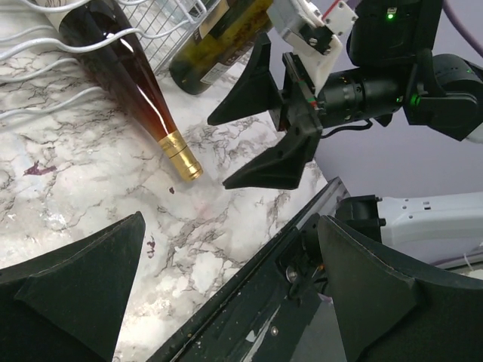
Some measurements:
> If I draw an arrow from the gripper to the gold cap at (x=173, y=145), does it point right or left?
left
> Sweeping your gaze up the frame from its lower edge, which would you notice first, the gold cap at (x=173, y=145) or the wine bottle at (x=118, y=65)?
the gold cap
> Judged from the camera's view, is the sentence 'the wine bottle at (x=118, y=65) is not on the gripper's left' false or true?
false
